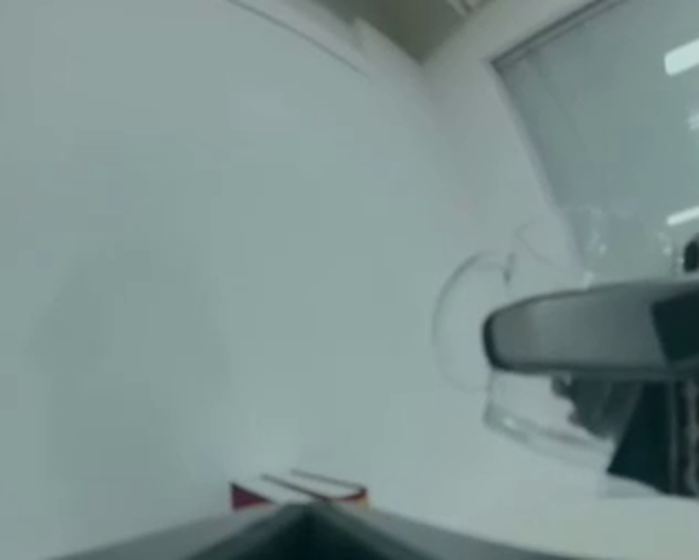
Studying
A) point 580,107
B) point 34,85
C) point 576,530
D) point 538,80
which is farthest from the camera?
point 538,80

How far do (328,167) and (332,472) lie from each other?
0.618m

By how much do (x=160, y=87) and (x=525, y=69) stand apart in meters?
1.274

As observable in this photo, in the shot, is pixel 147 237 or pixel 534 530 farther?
pixel 534 530

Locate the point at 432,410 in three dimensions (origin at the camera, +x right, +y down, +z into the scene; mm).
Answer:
(193, 288, 710)

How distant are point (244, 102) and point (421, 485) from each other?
0.868 meters

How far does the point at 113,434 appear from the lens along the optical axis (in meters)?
0.297

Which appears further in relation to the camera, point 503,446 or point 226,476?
point 503,446

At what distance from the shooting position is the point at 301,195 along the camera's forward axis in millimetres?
648

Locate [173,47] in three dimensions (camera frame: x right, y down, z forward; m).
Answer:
(-0.326, -0.475, 0.555)

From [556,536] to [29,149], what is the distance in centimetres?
119.7

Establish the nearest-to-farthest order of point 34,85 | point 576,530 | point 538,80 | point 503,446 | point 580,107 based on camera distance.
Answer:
point 34,85 → point 576,530 → point 503,446 → point 580,107 → point 538,80

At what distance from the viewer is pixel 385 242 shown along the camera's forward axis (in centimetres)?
78.4

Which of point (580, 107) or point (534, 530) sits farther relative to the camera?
point (580, 107)

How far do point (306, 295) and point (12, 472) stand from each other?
48.7cm

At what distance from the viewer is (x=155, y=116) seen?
0.481 metres

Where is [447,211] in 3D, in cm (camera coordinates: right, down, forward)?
(31.8, -22.5, 108.6)

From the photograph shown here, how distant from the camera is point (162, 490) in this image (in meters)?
0.309

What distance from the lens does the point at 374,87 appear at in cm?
106.4

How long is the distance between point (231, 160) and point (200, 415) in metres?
0.426

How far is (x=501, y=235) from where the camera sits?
44.68 inches

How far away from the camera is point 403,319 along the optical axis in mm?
736

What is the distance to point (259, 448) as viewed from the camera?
0.417m
